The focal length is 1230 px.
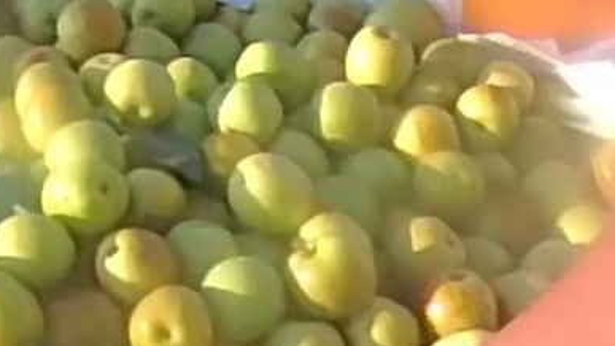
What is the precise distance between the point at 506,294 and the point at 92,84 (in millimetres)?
236

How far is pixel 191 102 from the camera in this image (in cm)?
63.4

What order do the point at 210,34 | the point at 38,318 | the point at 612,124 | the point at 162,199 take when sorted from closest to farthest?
the point at 38,318 → the point at 162,199 → the point at 612,124 → the point at 210,34

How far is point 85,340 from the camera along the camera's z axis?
0.505m

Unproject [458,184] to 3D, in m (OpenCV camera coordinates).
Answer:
(0.074, 0.006, 0.608)

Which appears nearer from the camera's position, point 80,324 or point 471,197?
point 80,324

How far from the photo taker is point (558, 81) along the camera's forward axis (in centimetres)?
66.9

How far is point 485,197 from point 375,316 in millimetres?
109

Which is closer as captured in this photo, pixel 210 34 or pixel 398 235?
pixel 398 235

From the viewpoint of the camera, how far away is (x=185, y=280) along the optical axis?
1.734 feet

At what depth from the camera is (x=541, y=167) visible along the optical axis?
0.649 meters

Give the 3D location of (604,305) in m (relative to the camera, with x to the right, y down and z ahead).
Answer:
(0.077, 0.034, 0.321)

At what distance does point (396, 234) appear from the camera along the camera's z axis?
597mm

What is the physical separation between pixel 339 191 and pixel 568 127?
13.9 cm

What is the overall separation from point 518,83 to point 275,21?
0.530ft

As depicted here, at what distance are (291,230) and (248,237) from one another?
0.067 ft

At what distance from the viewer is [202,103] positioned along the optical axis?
651mm

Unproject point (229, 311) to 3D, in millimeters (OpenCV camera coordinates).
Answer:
(-32, 58, 513)

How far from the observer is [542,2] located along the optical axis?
27.90 inches

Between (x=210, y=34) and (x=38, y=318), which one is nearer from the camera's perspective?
(x=38, y=318)

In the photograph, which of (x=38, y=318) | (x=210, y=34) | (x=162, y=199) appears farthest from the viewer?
(x=210, y=34)

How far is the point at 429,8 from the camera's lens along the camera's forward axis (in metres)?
0.721

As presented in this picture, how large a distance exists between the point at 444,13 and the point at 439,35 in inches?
0.53
